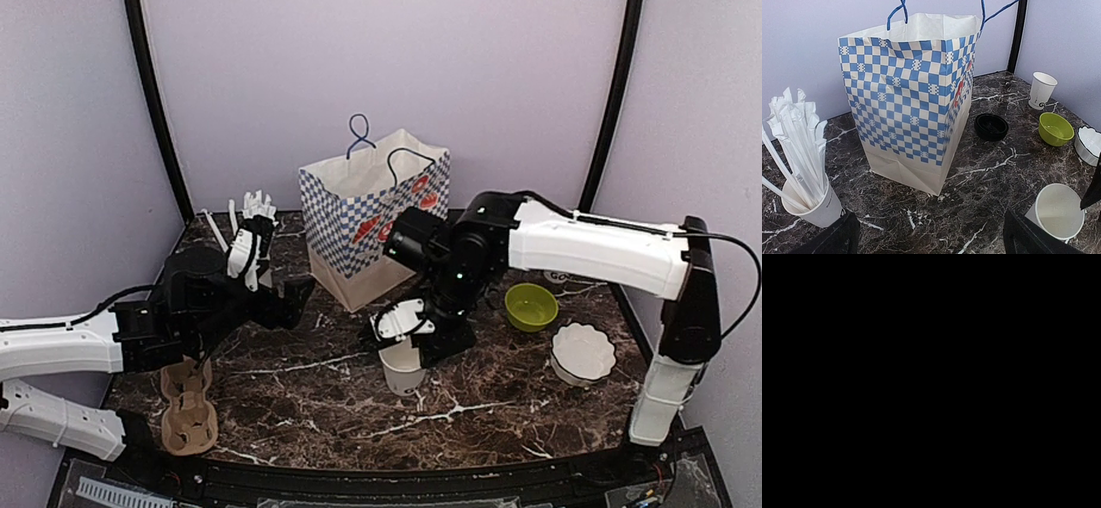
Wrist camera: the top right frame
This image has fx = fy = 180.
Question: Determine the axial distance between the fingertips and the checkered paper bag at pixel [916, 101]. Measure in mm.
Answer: Roughly 140 millimeters

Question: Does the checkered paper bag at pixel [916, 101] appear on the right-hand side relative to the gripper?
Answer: No

